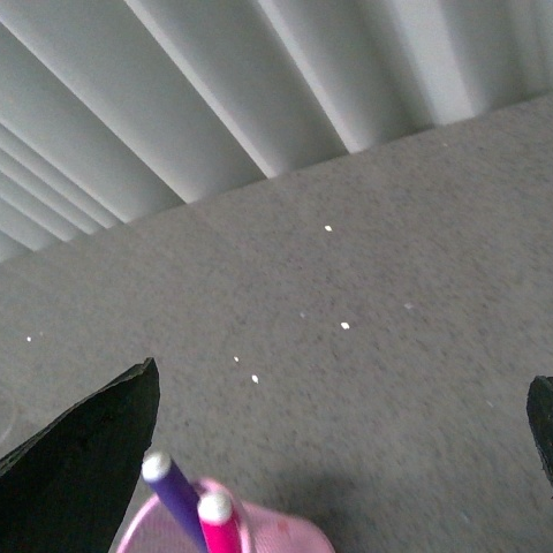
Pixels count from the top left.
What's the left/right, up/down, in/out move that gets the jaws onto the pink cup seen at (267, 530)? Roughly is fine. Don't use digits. three centimetres left / sixteen centimetres down / six centimetres forward
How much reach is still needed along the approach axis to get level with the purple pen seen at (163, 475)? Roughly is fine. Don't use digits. seven centimetres
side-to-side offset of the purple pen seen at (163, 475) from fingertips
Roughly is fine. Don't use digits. eight centimetres left
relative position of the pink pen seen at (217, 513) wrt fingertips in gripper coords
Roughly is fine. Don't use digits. five centimetres left / twelve centimetres down / four centimetres forward
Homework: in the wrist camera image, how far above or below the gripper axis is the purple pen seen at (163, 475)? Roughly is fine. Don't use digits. twelve centimetres down
